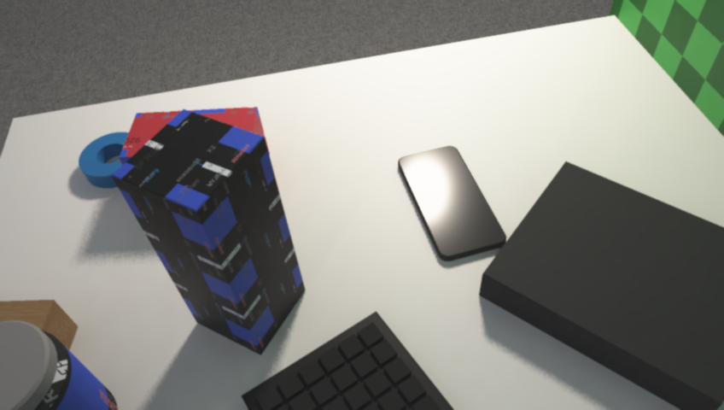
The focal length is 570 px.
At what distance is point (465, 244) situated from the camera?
53.8cm

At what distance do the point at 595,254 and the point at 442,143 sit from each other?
0.22 metres

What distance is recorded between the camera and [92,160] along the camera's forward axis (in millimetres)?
633

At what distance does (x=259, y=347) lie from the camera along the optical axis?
0.48 metres

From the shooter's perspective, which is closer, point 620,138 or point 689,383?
point 689,383

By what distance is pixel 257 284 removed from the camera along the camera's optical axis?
439 mm

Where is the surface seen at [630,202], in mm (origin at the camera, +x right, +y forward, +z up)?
(245, 523, 3)

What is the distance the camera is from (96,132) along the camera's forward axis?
69.2 centimetres

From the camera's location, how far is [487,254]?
0.54 m

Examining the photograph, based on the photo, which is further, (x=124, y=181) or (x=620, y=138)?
(x=620, y=138)

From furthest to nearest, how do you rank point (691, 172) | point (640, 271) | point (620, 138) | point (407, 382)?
point (620, 138) → point (691, 172) → point (640, 271) → point (407, 382)

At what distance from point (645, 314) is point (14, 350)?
1.496 ft

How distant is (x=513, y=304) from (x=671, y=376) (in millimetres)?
125

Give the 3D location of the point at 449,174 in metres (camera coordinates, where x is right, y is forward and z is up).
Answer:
(0.091, 0.597, 0.032)

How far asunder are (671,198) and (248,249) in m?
0.42

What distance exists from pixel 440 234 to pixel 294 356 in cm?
17.7

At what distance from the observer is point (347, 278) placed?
533 millimetres

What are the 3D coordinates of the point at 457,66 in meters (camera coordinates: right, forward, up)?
(0.121, 0.729, 0.176)

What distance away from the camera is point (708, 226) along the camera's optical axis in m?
0.50

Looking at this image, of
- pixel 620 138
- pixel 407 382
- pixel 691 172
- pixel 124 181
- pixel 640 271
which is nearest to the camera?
pixel 124 181

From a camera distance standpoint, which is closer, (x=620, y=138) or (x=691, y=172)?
(x=691, y=172)

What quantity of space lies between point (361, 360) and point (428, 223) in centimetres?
15.8

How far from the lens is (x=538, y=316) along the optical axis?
473 mm
